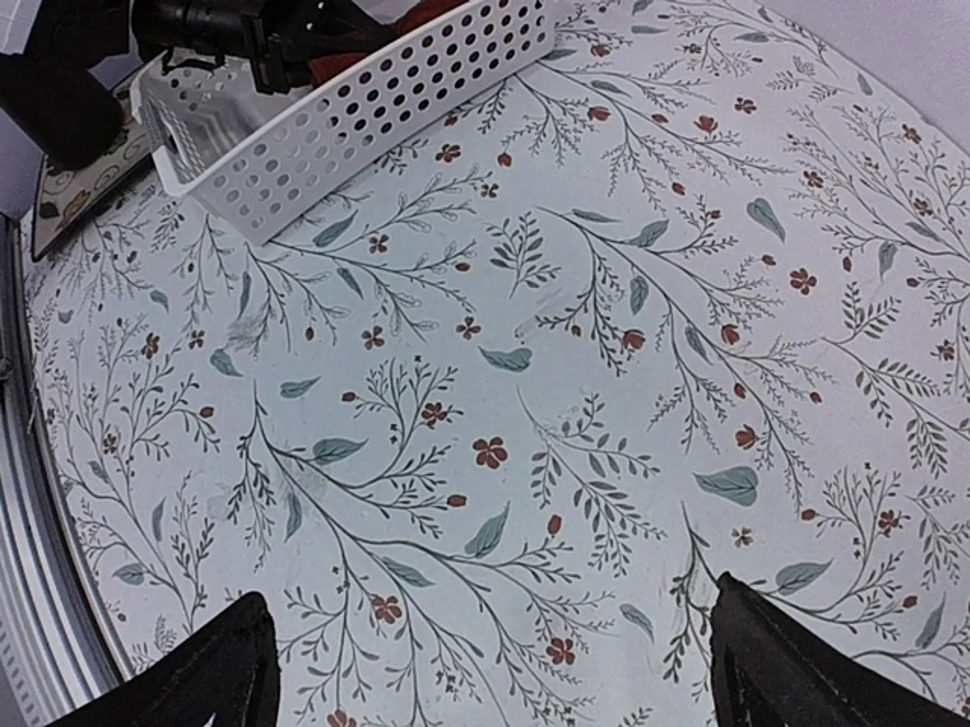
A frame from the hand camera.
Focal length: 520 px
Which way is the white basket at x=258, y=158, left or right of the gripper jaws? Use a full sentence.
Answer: To center on the white basket at x=258, y=158, the arm must translate left.
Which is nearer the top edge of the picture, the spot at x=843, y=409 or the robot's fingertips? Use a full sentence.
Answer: The spot at x=843, y=409 is nearer the top of the picture than the robot's fingertips.
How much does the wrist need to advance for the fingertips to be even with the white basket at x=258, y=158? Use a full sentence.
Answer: Looking down the gripper's axis, the fingertips are behind the white basket at x=258, y=158 by 222 millimeters.
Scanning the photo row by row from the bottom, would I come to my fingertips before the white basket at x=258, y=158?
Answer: Yes.
